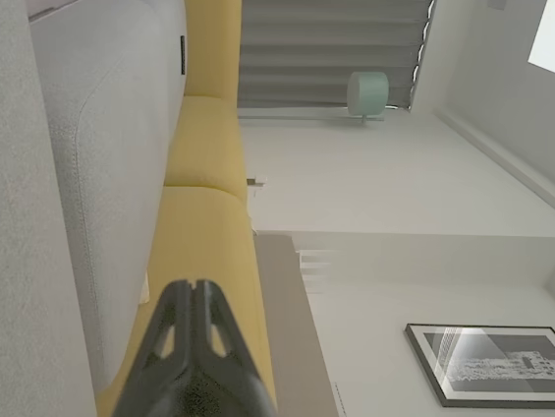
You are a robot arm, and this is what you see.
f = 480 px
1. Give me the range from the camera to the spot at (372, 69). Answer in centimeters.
395.9 centimeters
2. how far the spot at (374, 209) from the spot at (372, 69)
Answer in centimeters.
186.3 centimeters
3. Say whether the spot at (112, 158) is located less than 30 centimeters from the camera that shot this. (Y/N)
N
